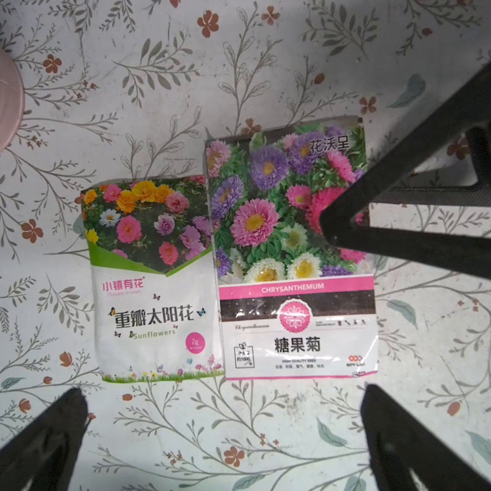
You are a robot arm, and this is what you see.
Does the mixed-bloom packet @ (x=149, y=230) fall inside the left half of the frame?

yes

Suppose the image is cut in two down the middle and only the left piece is saved. Is the mixed-bloom packet @ (x=149, y=230) in the saved piece?

yes

